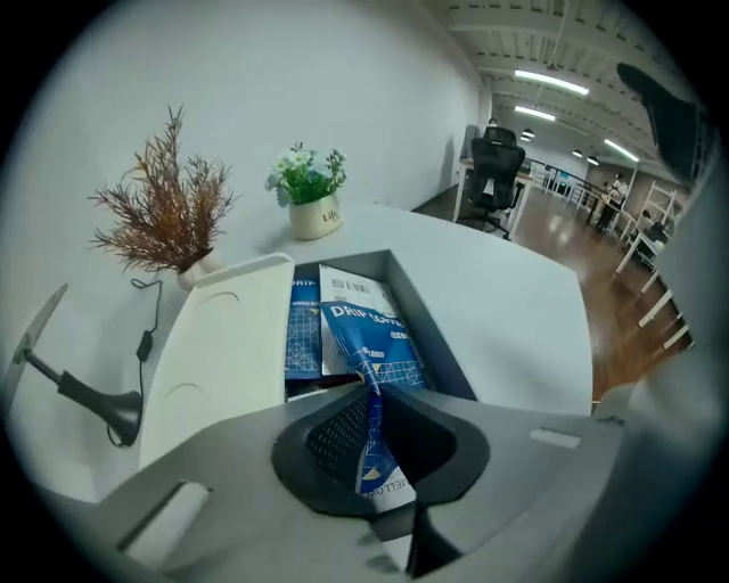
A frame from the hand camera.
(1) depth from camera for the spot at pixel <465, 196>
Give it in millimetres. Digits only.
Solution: 1872
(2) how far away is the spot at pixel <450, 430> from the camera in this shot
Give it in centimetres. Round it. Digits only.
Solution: 5
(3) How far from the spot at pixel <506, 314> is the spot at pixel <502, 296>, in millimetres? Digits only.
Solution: 33
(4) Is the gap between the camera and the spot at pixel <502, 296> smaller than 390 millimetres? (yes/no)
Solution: yes
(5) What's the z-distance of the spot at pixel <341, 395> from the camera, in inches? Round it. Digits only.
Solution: 3
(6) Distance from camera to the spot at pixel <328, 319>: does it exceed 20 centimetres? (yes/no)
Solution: no
